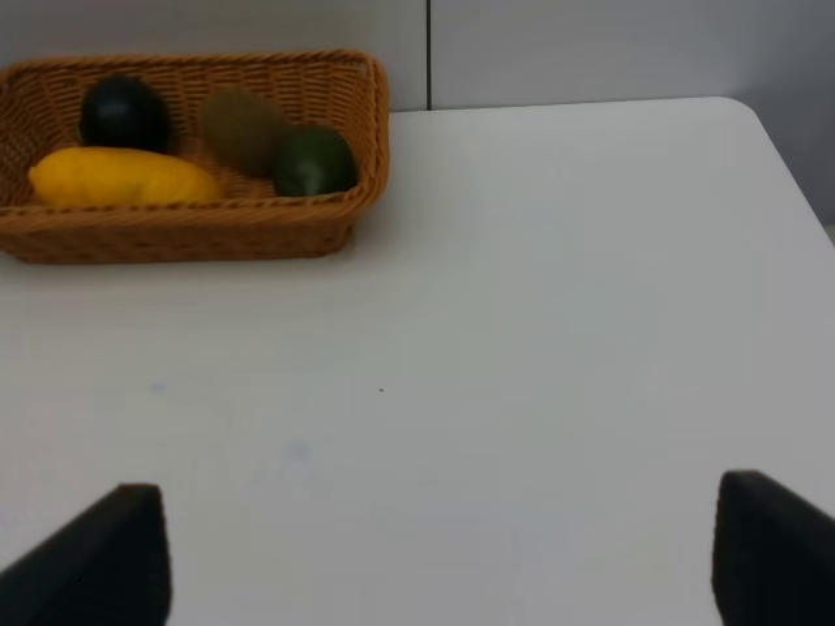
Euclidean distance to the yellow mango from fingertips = 44.1 cm
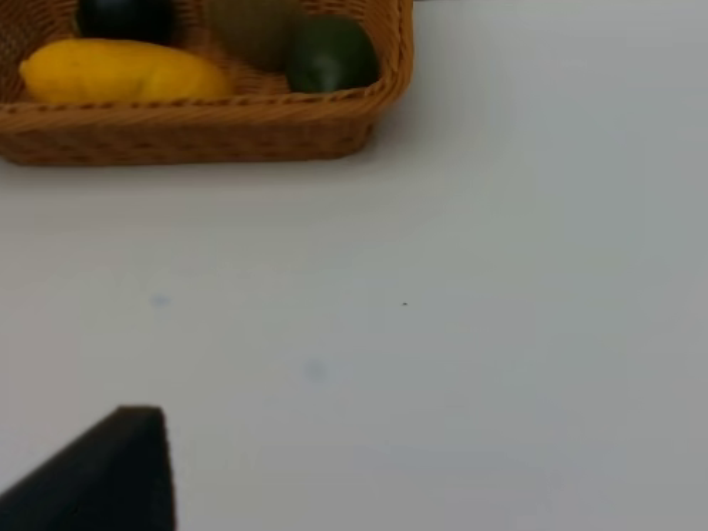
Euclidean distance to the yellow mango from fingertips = 44.1 cm
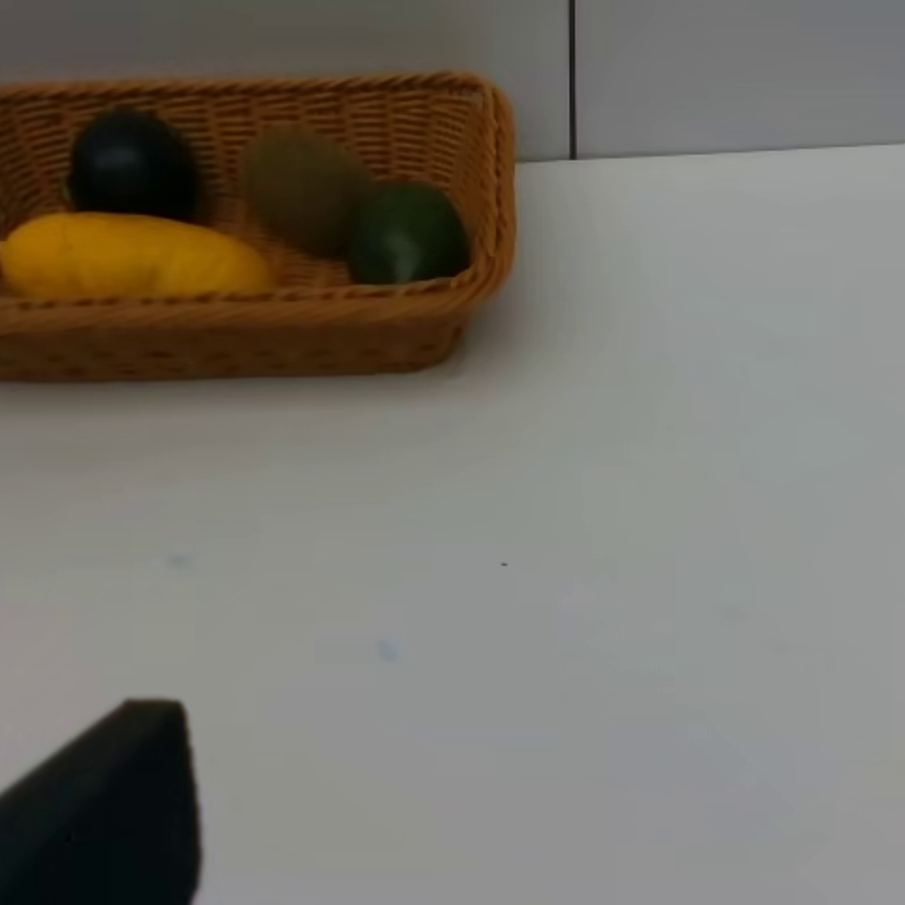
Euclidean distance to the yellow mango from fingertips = 44.2 cm
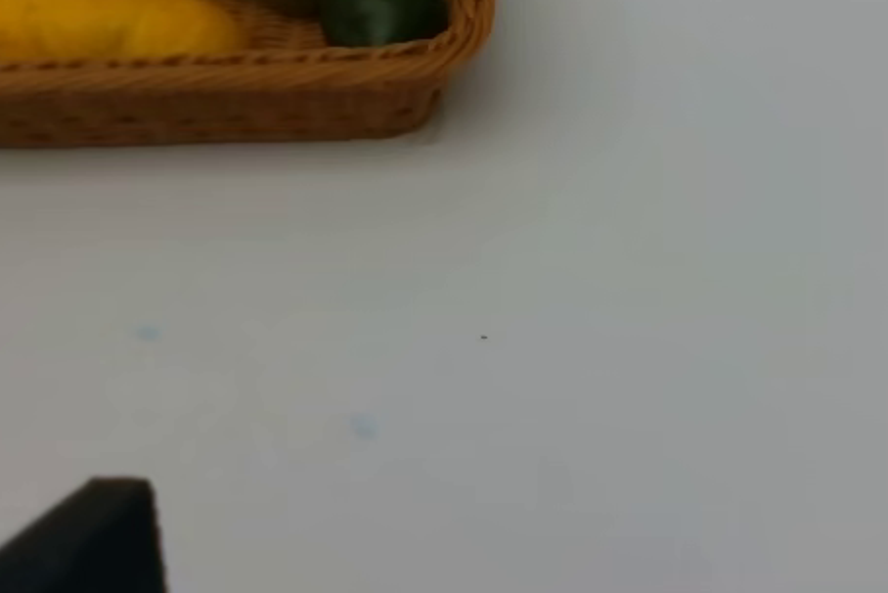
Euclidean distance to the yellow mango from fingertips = 44.2 cm
